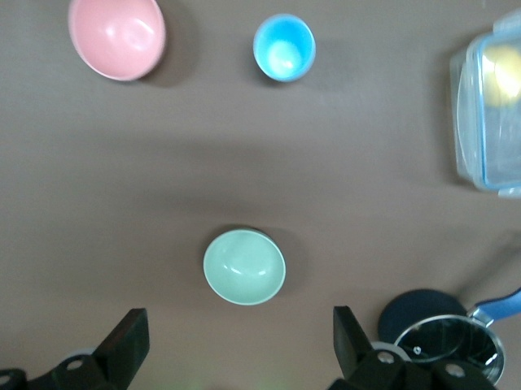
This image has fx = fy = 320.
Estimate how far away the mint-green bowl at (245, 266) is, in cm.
53.9
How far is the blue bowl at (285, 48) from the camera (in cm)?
42.8
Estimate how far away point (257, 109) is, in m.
0.497
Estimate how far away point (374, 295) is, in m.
0.561
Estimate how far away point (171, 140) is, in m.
0.523
